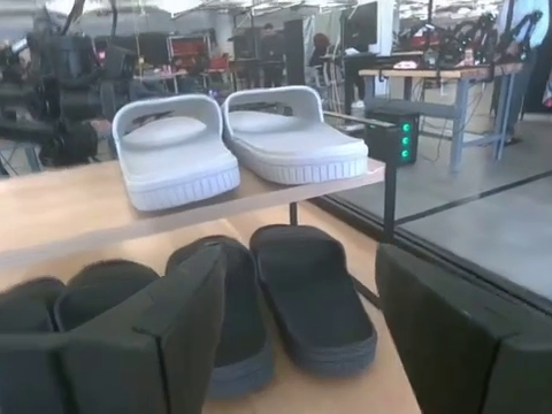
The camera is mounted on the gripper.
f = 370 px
(1) When you look at this photo, can you tell me which of the two, point x=84, y=278 or point x=455, y=169, is positioned farther away from the camera that took it?
Solution: point x=455, y=169
(2) When you look at this photo, can you tell me which of the two, point x=436, y=43 or point x=167, y=314, is positioned farther away from the camera that took it?
Solution: point x=436, y=43
(3) When you look at this photo, can you tell me which of the two, point x=50, y=117 or point x=282, y=127, is positioned farther away from the camera that took it?
Solution: point x=50, y=117
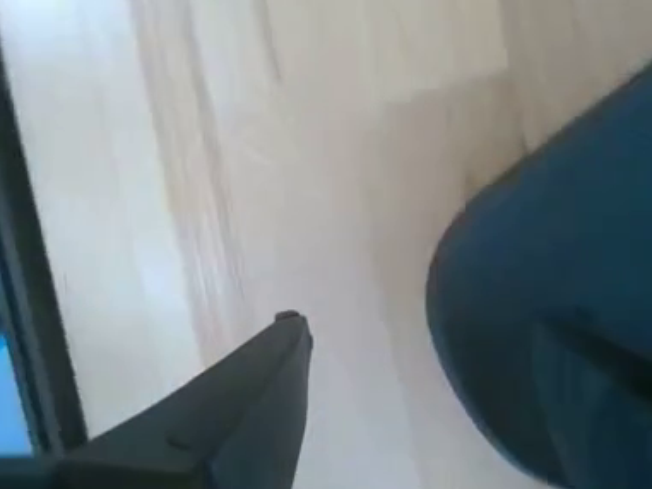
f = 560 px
(4) When you look at this photo, can you tell me which of the two, point x=86, y=69 or point x=509, y=147, is positioned farther away from the camera that took it?
Solution: point x=86, y=69
(5) When you look at this photo, can you tell me which of the two, point x=178, y=221 or point x=450, y=21, is positioned farther away from the camera that took it?
Solution: point x=178, y=221
(6) When you look at this photo, can you tell me which of the two, point x=370, y=98 or point x=637, y=464, is positioned farther away from the camera that took it?
Solution: point x=370, y=98
